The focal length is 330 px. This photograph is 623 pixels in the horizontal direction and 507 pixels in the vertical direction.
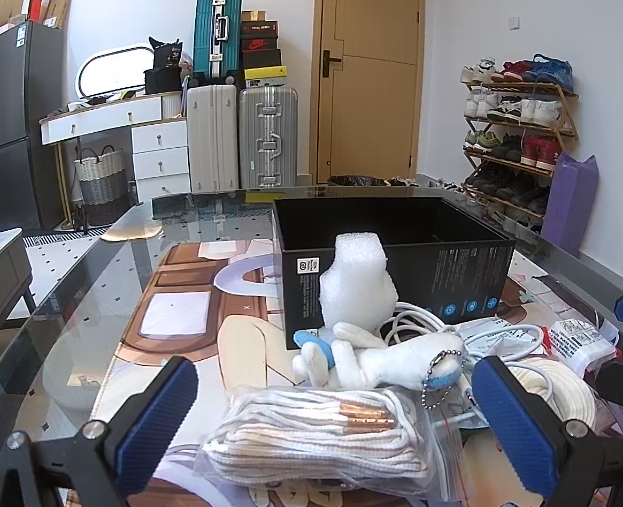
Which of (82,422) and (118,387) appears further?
(118,387)

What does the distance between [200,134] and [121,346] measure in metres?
1.772

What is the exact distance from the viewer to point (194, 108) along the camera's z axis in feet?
5.461

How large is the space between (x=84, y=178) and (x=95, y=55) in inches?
36.22

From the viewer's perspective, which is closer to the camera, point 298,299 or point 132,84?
point 298,299

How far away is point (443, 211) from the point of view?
1.017ft

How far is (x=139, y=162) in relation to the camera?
1.715m

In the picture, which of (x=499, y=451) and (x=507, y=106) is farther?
(x=507, y=106)

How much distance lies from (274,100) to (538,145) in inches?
56.50

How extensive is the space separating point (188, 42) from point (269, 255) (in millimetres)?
1996

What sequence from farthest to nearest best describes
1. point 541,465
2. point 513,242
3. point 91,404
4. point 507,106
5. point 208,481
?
point 507,106
point 513,242
point 91,404
point 208,481
point 541,465

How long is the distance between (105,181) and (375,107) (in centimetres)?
203.2

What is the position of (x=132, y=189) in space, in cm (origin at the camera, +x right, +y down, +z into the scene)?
(-116.3, -41.5, 188.3)

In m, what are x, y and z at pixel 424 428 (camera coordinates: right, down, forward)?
(0.050, 0.079, 0.126)

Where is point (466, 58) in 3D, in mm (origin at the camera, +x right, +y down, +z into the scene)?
(1069, -1401, 1848)

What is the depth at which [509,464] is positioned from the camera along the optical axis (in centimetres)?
12.4

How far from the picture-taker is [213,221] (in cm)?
46.7

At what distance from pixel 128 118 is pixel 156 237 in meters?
1.635

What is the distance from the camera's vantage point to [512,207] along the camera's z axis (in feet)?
5.319

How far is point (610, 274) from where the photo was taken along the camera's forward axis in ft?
3.519

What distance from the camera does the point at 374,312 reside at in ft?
0.555

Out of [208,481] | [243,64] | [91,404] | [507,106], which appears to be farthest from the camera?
[243,64]

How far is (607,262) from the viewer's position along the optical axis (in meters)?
1.105
